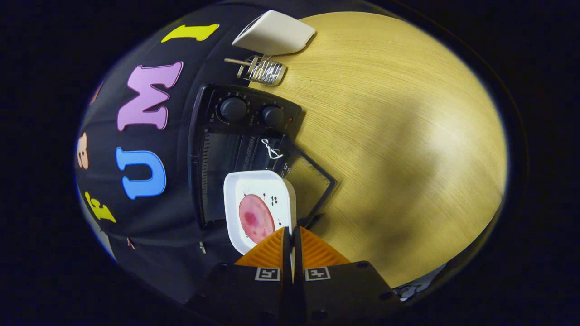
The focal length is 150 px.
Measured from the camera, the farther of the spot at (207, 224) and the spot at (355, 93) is the spot at (207, 224).
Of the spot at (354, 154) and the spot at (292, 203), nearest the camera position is the spot at (292, 203).
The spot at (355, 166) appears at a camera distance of 21 cm.
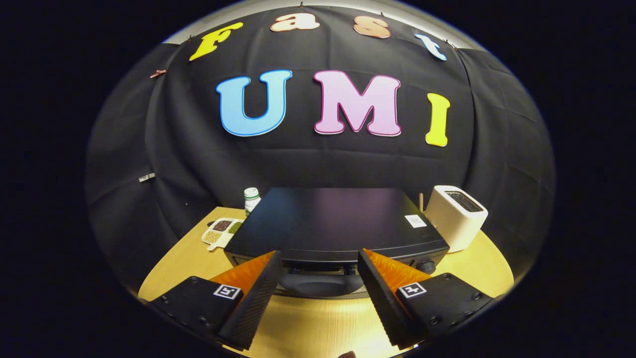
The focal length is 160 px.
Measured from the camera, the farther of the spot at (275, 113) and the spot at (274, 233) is the spot at (275, 113).
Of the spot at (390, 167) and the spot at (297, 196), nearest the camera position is the spot at (297, 196).
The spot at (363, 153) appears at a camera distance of 65 cm.
